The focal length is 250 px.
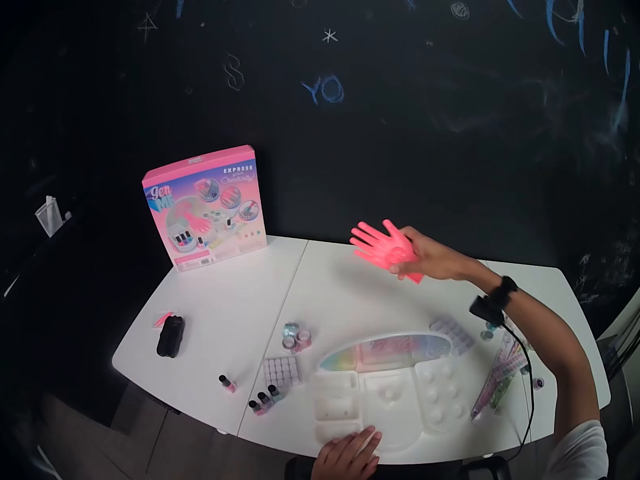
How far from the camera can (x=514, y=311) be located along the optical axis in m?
0.276

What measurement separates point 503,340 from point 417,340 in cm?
25.5

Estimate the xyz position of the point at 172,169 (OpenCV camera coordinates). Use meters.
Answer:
(-0.375, -0.175, 0.523)

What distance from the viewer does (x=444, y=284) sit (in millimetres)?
595

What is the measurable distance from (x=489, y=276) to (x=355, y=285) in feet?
1.131

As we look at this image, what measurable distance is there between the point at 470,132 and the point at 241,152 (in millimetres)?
565

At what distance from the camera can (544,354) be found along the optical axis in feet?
0.781

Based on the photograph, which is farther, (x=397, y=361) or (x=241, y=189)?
(x=241, y=189)

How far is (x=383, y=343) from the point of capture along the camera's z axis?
0.437 metres

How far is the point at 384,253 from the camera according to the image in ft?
1.499

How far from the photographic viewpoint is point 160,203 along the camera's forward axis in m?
0.528

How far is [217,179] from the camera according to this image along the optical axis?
1.870ft

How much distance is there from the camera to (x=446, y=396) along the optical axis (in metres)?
0.337

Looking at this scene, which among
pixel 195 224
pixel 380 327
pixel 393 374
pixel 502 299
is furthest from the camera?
pixel 195 224

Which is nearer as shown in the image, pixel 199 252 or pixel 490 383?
pixel 490 383

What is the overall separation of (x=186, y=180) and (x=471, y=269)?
25.06 inches

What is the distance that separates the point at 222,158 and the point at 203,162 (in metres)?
0.049

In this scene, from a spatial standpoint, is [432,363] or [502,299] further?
[432,363]

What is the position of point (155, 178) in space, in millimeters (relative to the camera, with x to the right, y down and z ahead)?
(-411, -151, 498)

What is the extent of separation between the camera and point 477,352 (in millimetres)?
427

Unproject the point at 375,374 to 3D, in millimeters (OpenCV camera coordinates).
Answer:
(100, 250, 398)

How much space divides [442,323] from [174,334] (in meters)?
0.631

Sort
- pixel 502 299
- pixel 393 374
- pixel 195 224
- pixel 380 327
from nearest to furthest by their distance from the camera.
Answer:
1. pixel 502 299
2. pixel 393 374
3. pixel 380 327
4. pixel 195 224
